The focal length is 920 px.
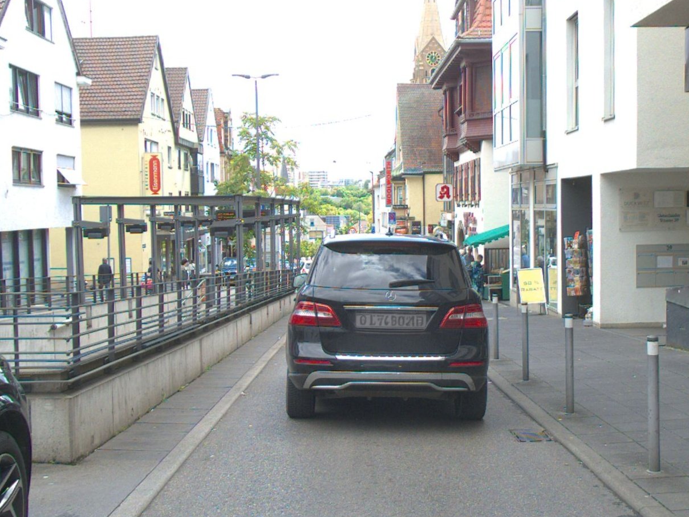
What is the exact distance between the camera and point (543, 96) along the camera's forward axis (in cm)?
2262

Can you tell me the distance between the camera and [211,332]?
12883 millimetres

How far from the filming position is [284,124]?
37.5m

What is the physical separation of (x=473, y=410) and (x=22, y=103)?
1133 inches

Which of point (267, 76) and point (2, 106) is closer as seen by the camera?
point (2, 106)

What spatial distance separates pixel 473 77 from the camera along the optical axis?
34000mm

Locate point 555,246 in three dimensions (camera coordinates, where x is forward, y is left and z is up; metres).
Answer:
(22.22, -5.15, 0.29)

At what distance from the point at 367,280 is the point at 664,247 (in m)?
11.5

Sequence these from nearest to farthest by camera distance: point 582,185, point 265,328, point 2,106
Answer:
point 265,328 < point 582,185 < point 2,106

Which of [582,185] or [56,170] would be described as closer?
[582,185]

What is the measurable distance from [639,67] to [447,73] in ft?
76.9

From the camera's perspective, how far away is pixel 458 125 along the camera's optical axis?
40721mm

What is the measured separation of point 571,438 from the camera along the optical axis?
25.6 feet

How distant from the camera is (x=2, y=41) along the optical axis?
30.2m

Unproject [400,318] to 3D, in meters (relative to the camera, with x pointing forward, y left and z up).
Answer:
(8.03, -0.49, -0.50)

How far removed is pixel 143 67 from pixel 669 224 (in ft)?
135

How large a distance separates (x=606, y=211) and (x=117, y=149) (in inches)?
1468

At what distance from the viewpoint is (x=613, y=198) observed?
1789 centimetres

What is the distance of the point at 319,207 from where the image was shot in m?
34.7

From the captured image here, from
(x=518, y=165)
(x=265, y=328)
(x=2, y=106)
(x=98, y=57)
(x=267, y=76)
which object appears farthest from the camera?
(x=98, y=57)

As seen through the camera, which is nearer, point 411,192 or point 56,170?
point 56,170

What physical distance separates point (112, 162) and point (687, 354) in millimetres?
42063

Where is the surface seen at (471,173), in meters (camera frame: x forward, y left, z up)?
(37.92, -5.26, 3.36)
